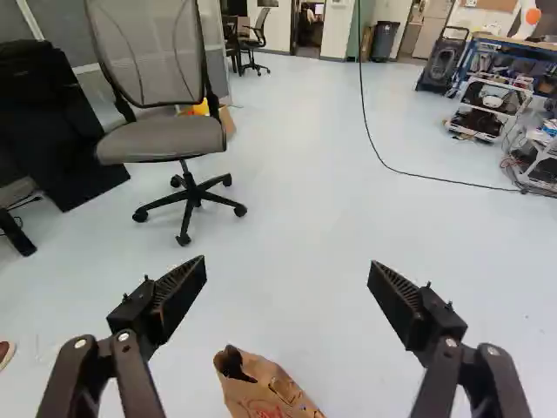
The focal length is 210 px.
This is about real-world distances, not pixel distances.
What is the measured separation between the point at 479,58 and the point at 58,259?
6.023 m

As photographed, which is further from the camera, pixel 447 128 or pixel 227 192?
pixel 447 128

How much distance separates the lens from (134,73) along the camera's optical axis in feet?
2.597

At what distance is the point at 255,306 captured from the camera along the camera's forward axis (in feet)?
3.117

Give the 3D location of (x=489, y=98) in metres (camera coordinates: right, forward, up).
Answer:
(2.178, 2.163, 1.268)

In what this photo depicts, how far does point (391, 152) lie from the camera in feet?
6.939

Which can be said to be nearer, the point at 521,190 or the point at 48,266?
the point at 48,266

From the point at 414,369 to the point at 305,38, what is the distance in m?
8.531

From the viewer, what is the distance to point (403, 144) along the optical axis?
2260mm

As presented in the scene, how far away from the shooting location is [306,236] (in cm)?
125.4

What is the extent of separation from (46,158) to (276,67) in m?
5.432

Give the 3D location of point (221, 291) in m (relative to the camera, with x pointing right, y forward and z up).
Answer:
(-0.308, 0.996, -0.352)

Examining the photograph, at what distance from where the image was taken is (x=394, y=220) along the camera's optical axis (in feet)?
4.565

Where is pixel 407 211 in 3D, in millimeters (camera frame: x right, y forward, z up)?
(861, 1470, 45)

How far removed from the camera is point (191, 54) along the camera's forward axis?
2.656 feet

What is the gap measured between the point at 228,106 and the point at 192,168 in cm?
163.7

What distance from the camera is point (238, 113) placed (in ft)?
9.042

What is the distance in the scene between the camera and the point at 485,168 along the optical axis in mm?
1956

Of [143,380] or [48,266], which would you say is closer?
[143,380]

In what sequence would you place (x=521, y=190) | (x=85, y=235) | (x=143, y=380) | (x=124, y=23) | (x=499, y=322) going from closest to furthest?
1. (x=143, y=380)
2. (x=124, y=23)
3. (x=499, y=322)
4. (x=85, y=235)
5. (x=521, y=190)

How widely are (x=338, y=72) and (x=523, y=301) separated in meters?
5.520

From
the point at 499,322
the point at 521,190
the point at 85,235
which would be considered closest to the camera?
the point at 499,322

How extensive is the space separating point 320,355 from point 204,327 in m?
0.490
